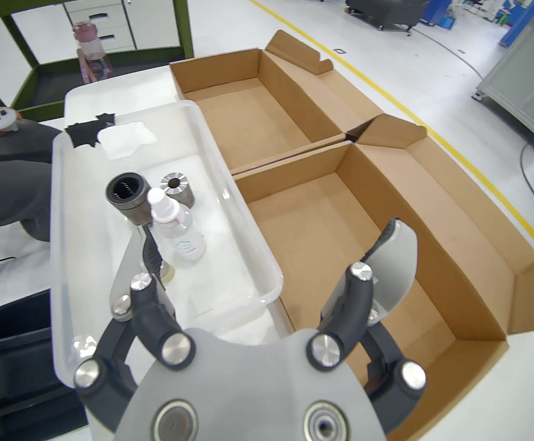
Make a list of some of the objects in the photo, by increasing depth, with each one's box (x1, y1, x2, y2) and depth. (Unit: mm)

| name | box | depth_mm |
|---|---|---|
| translucent plastic bin | [51, 101, 283, 386] | 278 |
| dark metal cylinder | [106, 172, 153, 225] | 278 |
| silver metal cylinder | [160, 172, 195, 208] | 293 |
| open cardboard box | [234, 115, 534, 440] | 328 |
| open cardboard box | [170, 30, 382, 175] | 452 |
| pink water bottle | [73, 21, 112, 84] | 701 |

